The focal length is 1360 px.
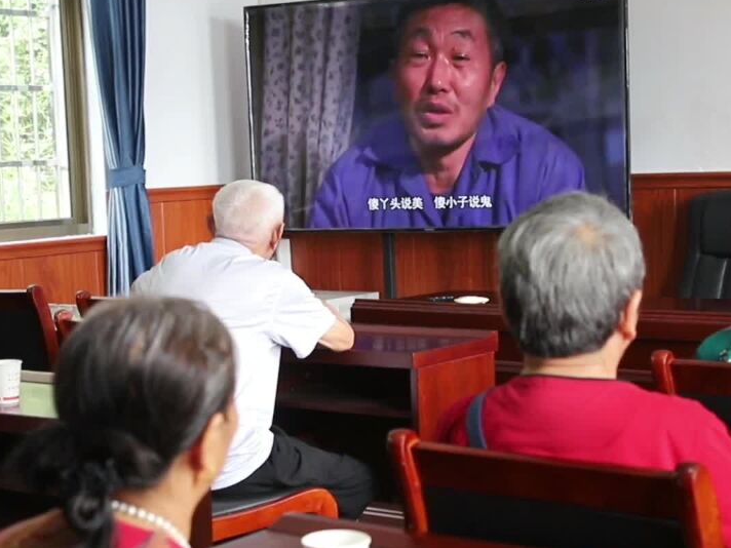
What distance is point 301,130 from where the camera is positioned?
6.81 m

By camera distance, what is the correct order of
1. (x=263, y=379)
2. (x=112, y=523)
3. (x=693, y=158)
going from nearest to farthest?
(x=112, y=523), (x=263, y=379), (x=693, y=158)

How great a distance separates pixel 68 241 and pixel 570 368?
505 cm

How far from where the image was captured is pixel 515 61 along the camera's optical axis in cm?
620

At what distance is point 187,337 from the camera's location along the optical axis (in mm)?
1093

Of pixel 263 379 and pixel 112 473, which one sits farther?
pixel 263 379

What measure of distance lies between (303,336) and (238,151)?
438 centimetres

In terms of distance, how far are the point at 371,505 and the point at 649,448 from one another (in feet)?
7.83

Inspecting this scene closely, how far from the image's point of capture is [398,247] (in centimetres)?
699

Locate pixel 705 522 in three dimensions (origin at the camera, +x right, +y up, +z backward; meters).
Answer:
(0.35, -0.25, -1.39)

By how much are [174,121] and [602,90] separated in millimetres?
2219

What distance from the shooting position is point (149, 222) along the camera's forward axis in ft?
21.8

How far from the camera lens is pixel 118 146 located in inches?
256

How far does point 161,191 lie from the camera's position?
687cm

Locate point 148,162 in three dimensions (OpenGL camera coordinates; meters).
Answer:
(-1.09, 0.56, -6.79)

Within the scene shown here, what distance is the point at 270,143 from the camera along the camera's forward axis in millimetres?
6881

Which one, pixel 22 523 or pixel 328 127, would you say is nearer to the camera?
pixel 22 523

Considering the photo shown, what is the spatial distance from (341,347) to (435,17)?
3456 millimetres

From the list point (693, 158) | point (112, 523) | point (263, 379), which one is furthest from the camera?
point (693, 158)

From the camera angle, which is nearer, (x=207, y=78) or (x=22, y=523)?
(x=22, y=523)

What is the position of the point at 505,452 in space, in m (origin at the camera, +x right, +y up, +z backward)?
(0.17, -0.21, -1.64)

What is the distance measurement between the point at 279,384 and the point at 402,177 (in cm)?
297

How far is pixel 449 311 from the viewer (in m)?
4.23
